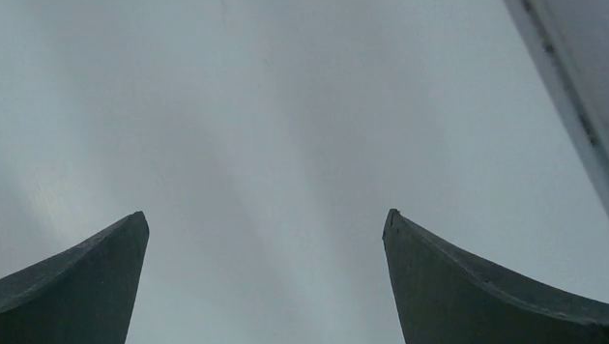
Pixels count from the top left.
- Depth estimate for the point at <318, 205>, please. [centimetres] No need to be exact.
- 37 cm
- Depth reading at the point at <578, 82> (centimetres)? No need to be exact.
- 39 cm
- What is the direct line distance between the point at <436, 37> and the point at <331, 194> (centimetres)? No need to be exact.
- 17 cm
